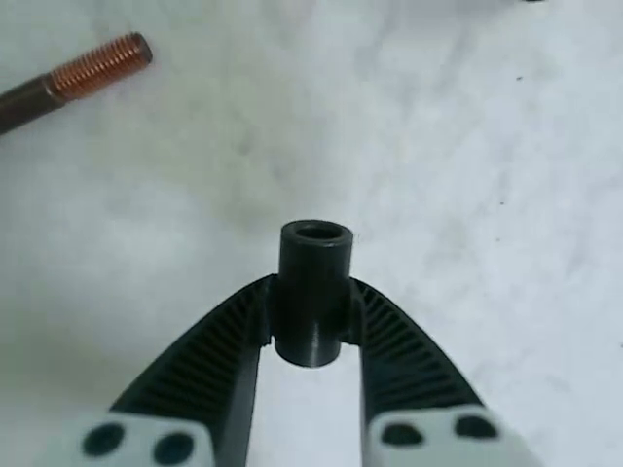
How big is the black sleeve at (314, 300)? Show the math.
True size: about 4.1 cm
Opposite edges: (308, 367), (322, 221)
Size in pixels = sqrt((322 - 308)^2 + (367 - 221)^2) = 147 px
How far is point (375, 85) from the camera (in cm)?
13.5
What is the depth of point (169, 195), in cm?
14.4
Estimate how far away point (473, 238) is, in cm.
14.9
